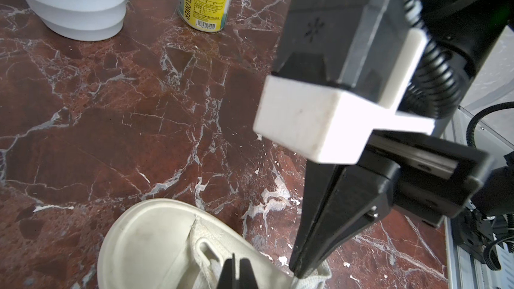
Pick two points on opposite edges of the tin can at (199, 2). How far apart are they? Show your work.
Actual span ~ 7.6 cm
Edge pixels: (179, 2), (229, 4)
Span in the image = sqrt((229 - 179)**2 + (4 - 2)**2) = 50 px
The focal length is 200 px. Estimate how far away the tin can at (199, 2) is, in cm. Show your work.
Distance = focal length * actual span / span in the image = 200 * 7.6 / 50 = 30.4 cm
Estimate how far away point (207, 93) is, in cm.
28.0
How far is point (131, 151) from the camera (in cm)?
21.2
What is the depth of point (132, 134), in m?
0.221
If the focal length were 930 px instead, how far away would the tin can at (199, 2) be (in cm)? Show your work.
Distance = focal length * actual span / span in the image = 930 * 7.6 / 50 = 141.4 cm
